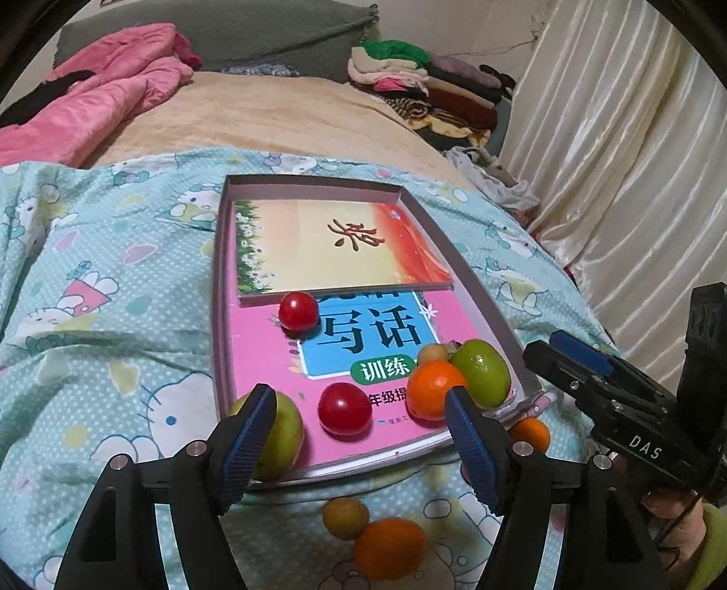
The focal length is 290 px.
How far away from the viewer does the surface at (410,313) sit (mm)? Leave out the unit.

252

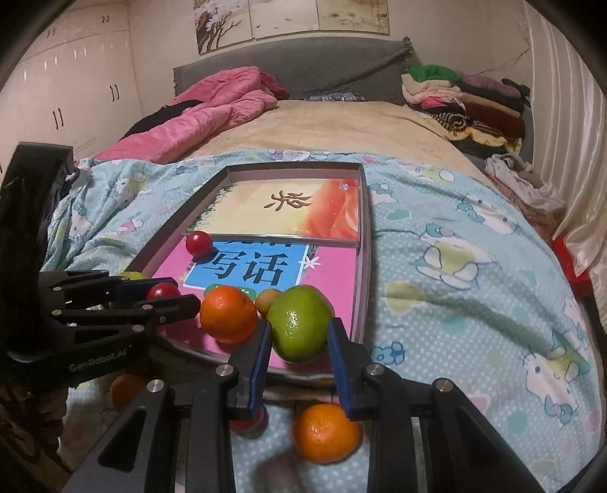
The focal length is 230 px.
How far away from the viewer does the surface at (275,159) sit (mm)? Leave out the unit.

418

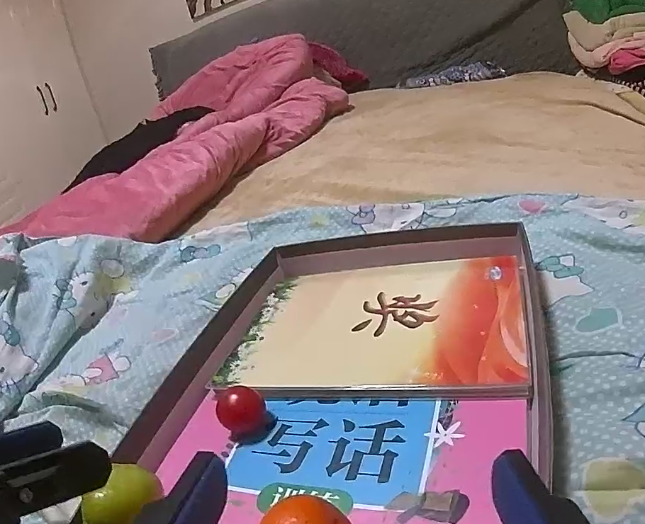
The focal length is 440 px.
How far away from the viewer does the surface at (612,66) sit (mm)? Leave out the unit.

1147

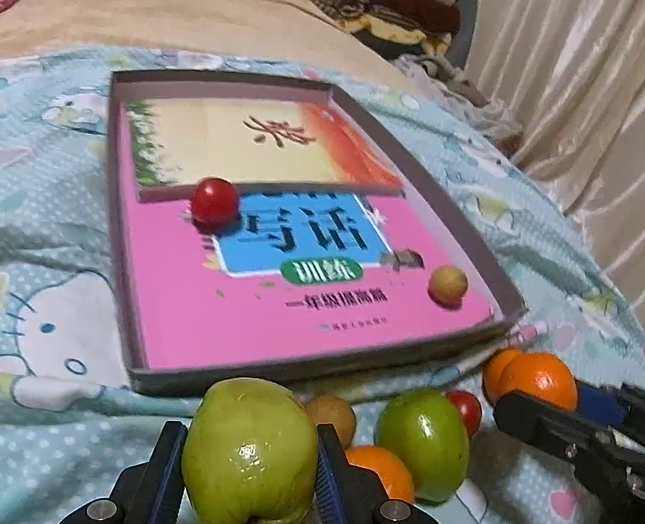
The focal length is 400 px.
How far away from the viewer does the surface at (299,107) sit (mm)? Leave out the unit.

371

